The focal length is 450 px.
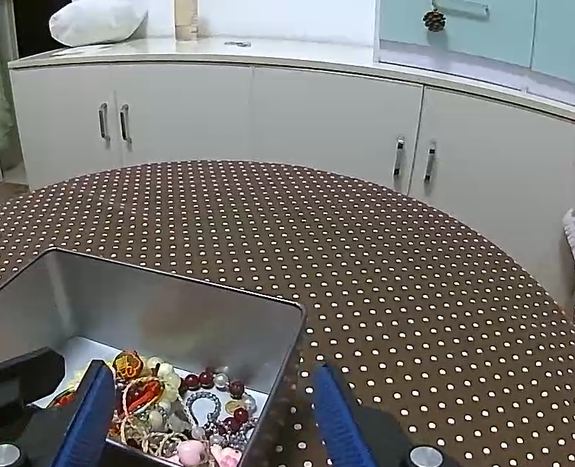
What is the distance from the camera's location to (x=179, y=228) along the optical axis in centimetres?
37.1

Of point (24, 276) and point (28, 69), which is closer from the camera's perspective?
point (24, 276)

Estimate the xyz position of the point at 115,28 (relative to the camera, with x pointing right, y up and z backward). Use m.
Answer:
(-0.530, 0.677, -1.264)

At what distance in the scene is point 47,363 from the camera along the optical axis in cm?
12.4

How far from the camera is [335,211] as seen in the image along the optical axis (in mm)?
417

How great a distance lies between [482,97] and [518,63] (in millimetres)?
167

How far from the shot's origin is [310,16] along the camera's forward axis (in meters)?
1.27

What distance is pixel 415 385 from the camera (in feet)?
0.77

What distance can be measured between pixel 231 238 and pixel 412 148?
68.1 cm

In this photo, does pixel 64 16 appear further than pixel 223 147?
Yes

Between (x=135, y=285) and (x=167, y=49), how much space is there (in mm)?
1002

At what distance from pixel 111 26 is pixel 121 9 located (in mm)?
77

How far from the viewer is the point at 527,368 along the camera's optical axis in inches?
9.75

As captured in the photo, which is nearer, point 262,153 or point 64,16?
point 262,153

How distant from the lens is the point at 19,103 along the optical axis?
1.12 meters

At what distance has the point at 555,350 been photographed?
0.853ft

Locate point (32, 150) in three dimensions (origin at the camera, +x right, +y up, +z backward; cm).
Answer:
(-76.4, 26.6, -118.5)

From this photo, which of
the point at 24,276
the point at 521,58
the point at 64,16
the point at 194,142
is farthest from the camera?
the point at 64,16

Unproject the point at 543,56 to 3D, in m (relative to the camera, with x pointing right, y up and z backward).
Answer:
(0.599, 0.402, -0.842)

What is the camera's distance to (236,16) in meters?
1.32

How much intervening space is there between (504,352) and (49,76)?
1230 mm

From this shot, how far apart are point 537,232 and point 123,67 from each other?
41.97 inches

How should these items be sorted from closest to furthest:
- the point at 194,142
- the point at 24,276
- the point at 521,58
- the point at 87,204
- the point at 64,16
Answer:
the point at 24,276, the point at 87,204, the point at 521,58, the point at 194,142, the point at 64,16
